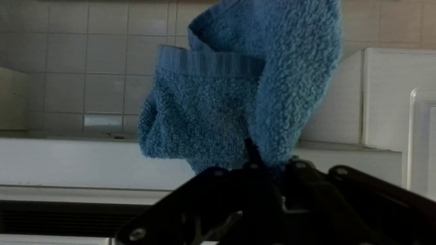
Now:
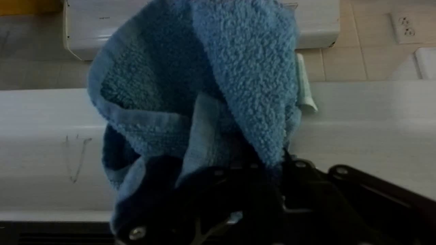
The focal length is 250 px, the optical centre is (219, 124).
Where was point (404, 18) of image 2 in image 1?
out of view
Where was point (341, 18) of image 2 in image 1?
out of view
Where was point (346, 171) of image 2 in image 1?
on the gripper
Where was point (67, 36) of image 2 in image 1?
out of view
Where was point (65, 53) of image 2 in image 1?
out of view
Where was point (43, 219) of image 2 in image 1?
[17, 199]
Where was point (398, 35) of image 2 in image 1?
out of view
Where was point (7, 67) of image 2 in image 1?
out of view
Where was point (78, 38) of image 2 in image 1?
out of view
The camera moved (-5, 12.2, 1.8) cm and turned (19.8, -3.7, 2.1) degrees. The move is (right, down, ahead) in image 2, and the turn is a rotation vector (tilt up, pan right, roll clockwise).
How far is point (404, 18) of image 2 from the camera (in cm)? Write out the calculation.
Same point in image 1: out of view, so can't triangulate
Depth by eye ≈ 76.4 cm
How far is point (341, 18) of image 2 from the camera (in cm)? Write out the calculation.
Same point in image 1: out of view, so can't triangulate
Depth by eye ≈ 78.2 cm
